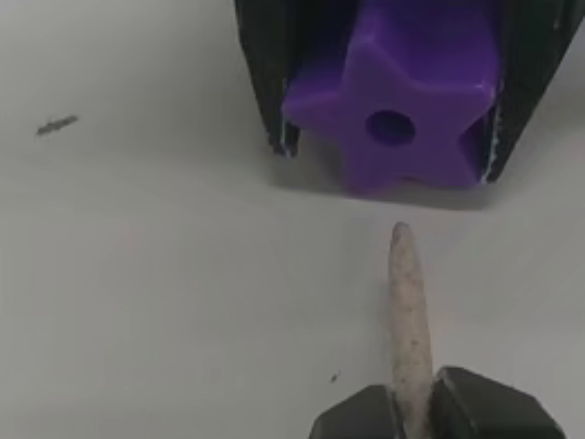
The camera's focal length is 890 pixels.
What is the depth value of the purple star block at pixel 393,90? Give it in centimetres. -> 12.8 cm
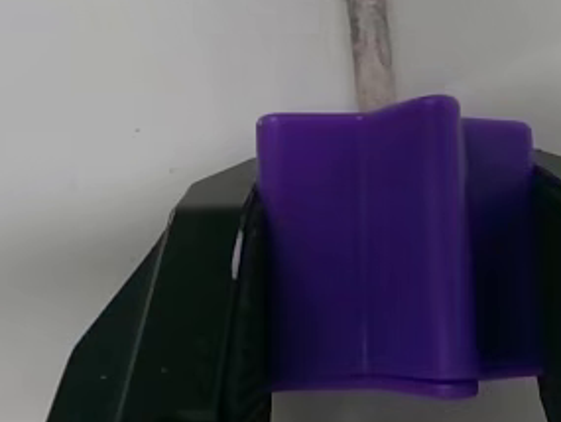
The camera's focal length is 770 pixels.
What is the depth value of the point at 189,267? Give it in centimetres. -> 7.2 cm
